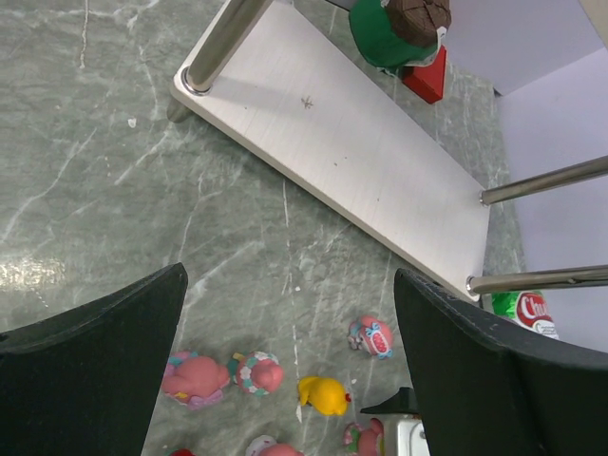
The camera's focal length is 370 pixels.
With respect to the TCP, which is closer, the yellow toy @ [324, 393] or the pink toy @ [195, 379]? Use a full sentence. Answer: Comparing the yellow toy @ [324, 393] with the pink toy @ [195, 379], the fingertips are nearer to the pink toy.
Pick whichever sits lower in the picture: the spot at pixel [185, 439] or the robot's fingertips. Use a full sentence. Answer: In the picture, the spot at pixel [185, 439] appears lower than the robot's fingertips.
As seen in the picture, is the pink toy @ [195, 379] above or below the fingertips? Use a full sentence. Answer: In the picture, the pink toy @ [195, 379] is below the fingertips.
